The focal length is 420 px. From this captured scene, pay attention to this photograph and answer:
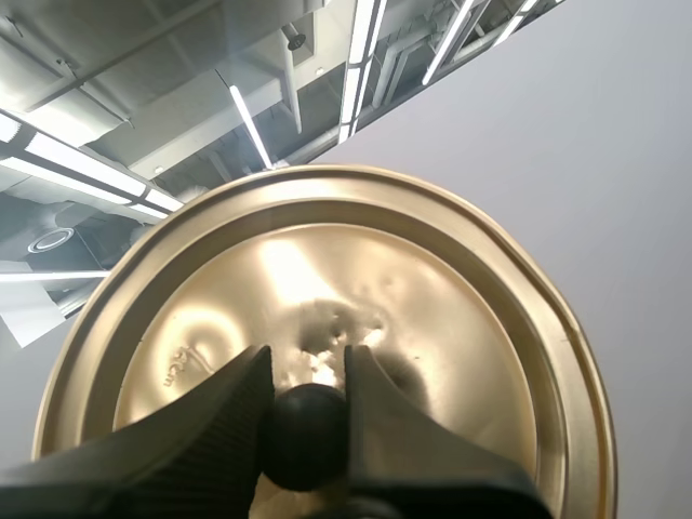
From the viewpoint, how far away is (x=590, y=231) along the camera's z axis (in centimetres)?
44.1

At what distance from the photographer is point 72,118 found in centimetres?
191.4

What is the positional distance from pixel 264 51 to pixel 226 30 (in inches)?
11.62

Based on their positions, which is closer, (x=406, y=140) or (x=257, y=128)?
(x=406, y=140)

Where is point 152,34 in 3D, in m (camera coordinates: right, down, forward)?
(-0.847, -0.948, 1.757)

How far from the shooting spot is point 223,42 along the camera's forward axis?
200.1cm

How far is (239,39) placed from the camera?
2.03 meters

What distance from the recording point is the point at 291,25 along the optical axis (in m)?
2.13

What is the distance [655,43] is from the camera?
456mm

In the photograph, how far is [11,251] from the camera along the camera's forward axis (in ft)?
7.10

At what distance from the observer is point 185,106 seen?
2259 mm

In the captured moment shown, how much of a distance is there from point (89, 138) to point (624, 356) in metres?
2.40

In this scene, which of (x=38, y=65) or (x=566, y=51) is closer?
(x=566, y=51)

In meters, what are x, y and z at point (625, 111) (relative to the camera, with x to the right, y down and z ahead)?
(0.291, -0.157, 0.445)

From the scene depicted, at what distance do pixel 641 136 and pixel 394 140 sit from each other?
26.4cm

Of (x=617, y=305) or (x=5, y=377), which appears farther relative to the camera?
(x=617, y=305)

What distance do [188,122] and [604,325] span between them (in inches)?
96.14
